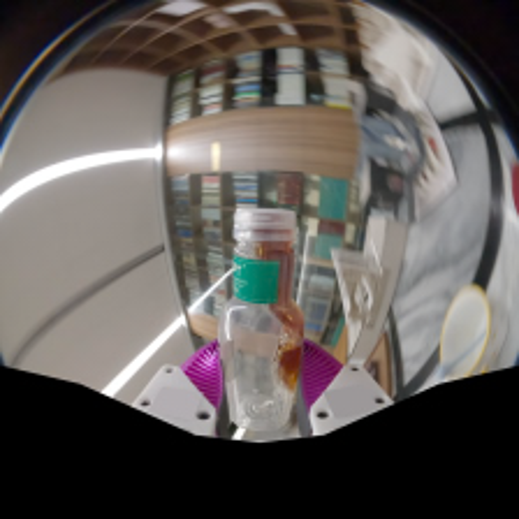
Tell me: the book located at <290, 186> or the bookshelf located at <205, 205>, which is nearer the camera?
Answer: book
